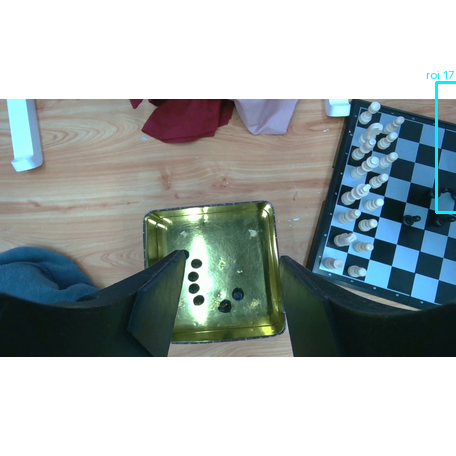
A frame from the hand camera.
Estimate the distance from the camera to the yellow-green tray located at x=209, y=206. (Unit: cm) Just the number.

30.4

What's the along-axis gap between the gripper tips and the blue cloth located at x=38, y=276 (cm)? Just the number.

5.8

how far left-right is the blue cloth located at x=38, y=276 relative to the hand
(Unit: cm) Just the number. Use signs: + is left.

25.0

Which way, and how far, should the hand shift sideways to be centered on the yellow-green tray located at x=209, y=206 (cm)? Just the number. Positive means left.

3.1

